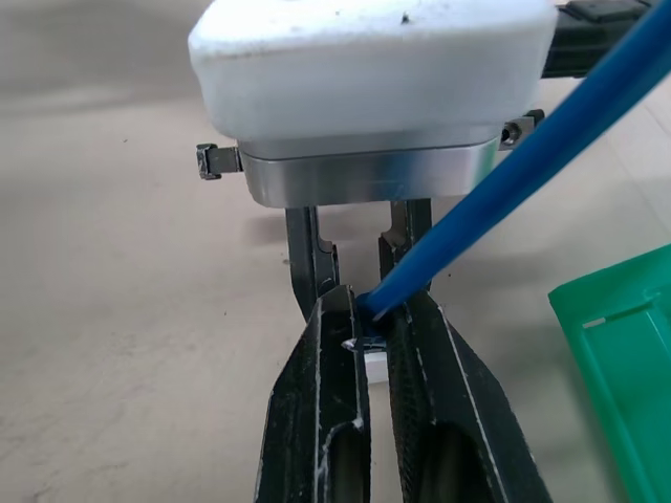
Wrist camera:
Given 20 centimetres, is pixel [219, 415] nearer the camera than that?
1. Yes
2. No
1
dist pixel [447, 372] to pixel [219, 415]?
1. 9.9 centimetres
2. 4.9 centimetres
1
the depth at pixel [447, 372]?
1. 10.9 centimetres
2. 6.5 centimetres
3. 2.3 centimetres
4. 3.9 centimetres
2
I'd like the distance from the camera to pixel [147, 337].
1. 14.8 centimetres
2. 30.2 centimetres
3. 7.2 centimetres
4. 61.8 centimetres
1
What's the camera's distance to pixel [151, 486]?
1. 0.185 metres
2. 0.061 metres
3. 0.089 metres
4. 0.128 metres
4
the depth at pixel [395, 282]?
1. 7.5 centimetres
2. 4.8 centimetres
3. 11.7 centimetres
1
